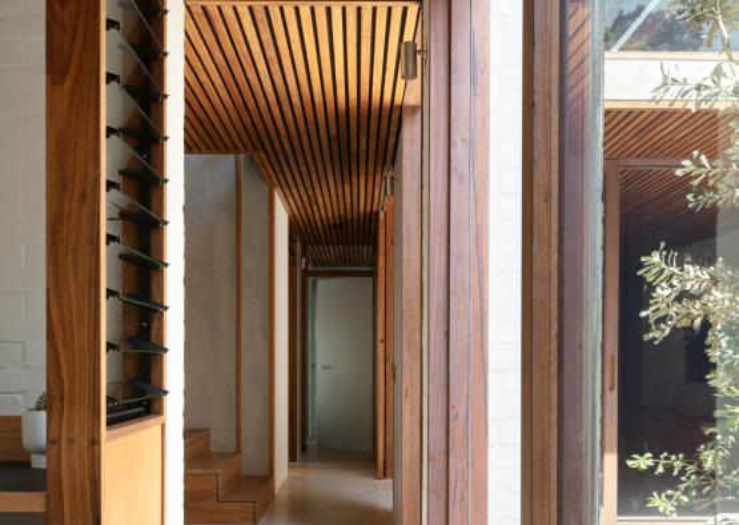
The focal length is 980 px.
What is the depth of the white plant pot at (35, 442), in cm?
227.0
